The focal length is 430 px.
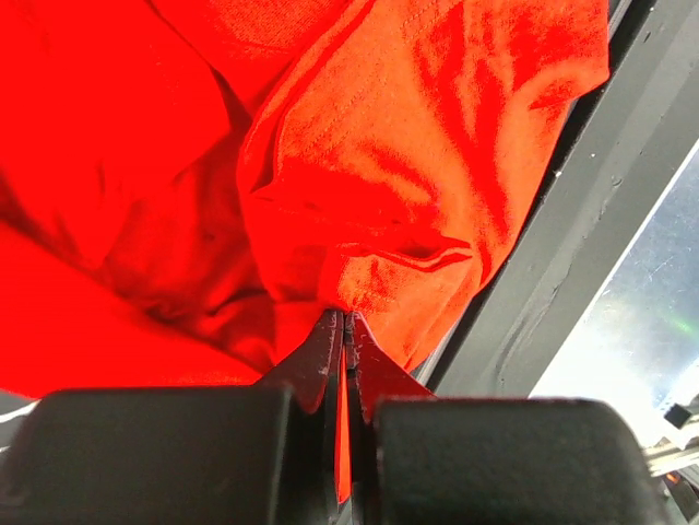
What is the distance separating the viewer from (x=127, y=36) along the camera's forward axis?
13.2 centimetres

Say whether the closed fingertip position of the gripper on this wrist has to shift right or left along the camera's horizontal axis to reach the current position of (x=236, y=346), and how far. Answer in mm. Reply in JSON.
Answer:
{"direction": "left", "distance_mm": 51}

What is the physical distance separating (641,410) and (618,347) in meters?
0.209

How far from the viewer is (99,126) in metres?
0.139

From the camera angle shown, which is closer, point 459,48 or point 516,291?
point 459,48

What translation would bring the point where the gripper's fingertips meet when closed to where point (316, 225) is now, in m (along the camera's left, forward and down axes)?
(0.011, 0.006, -0.034)

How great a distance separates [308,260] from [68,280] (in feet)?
0.276

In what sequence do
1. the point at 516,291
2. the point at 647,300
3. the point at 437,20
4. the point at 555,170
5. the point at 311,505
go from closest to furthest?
the point at 311,505
the point at 437,20
the point at 555,170
the point at 516,291
the point at 647,300

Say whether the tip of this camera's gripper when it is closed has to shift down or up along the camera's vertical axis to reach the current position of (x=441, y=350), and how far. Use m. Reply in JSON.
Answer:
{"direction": "down", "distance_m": 0.040}

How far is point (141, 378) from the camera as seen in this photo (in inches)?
6.66

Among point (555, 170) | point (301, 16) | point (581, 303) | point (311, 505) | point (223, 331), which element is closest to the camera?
point (311, 505)

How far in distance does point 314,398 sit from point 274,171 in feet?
0.315

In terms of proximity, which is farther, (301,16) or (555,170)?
(555,170)

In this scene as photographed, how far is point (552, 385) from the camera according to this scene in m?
0.396

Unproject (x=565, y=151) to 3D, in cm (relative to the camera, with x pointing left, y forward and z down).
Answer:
(-13.1, 25.8, -7.0)

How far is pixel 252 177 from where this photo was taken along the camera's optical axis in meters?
0.148

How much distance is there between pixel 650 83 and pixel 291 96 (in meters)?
0.240

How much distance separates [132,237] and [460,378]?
0.829 ft

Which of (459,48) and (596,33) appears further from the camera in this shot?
(596,33)

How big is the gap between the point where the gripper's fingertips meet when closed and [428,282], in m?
0.038

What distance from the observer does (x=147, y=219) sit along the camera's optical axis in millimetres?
161

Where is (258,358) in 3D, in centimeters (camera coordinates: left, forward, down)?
(4.4, 20.0, 4.3)

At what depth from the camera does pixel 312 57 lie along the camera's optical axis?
0.470 feet

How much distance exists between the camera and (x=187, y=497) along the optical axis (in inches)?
1.14

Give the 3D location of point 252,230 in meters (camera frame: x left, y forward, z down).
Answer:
(0.035, 0.154, -0.013)

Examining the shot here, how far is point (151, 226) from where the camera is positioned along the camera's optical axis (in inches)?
6.43

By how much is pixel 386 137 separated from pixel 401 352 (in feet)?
0.327
